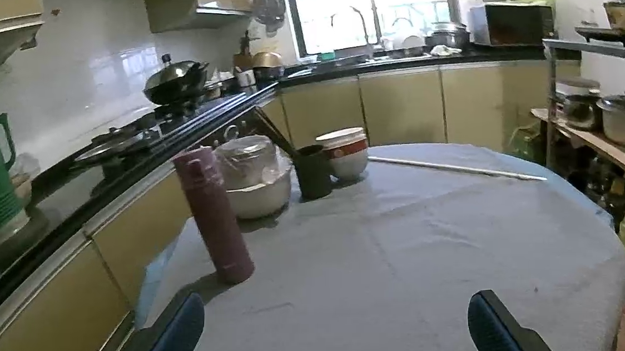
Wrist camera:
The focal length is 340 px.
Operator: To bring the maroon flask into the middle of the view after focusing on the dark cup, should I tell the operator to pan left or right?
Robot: left
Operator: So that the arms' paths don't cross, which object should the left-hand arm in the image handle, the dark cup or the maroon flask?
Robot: the maroon flask
